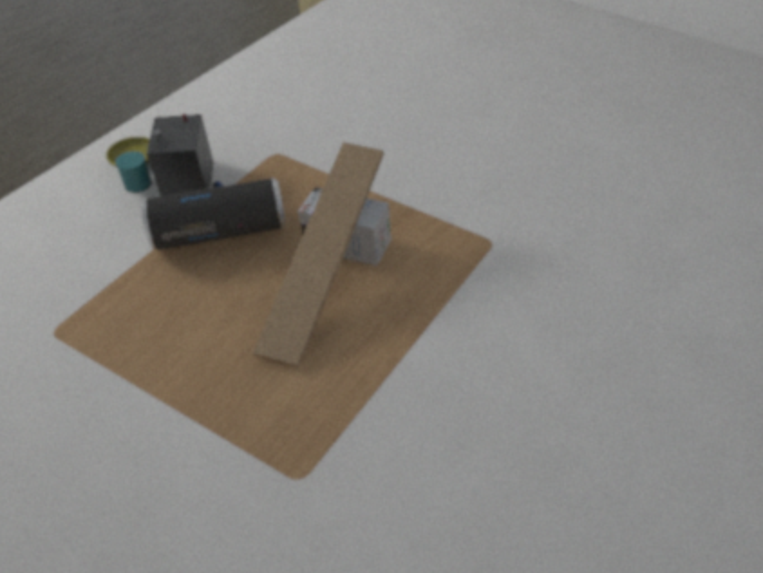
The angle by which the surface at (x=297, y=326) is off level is 20 deg.
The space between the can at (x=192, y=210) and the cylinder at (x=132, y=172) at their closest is 7 centimeters.
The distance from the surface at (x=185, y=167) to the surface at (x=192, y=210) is 8 centimeters.
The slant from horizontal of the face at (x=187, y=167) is 90 deg.
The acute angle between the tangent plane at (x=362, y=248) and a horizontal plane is 90 deg.
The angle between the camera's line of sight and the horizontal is 47 deg.
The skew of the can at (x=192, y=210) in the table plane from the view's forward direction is 81 deg.
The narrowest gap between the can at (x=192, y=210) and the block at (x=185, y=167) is 3 centimeters.
